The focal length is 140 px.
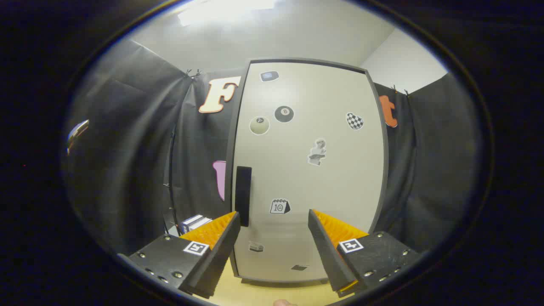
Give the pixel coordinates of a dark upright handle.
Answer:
(242, 193)

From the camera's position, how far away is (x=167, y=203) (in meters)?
0.662

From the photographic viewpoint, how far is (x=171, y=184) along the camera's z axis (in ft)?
2.243

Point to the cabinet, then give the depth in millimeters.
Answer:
(308, 170), 227 millimeters

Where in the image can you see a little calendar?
(279,207)

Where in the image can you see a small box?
(192, 220)

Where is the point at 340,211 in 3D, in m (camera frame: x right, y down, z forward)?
(0.118, 0.109, 0.217)

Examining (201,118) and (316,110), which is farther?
(201,118)

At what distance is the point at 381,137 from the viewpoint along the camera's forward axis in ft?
0.732

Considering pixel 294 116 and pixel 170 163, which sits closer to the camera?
pixel 294 116

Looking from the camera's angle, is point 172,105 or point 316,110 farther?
point 172,105

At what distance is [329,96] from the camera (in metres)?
0.237

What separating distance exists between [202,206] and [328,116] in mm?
802

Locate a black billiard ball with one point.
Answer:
(284,114)

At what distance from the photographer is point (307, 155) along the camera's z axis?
229 mm

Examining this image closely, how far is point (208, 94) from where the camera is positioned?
2.396 feet

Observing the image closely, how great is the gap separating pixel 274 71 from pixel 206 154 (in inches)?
24.60

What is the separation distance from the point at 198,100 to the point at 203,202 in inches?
28.71

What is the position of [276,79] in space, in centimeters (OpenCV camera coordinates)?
(0.3, -19.2, 25.0)

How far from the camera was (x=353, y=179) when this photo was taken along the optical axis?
0.220m

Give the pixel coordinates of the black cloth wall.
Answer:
(127,170)

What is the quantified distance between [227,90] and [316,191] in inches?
32.46

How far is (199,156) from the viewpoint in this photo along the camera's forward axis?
0.708m
